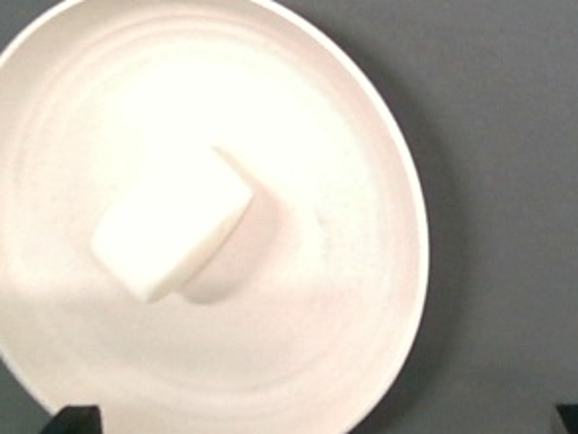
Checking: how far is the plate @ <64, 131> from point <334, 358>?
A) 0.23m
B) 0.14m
B)
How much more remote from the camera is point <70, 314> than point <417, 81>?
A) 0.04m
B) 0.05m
B)
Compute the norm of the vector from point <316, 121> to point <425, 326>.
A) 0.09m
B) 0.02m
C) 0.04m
A)
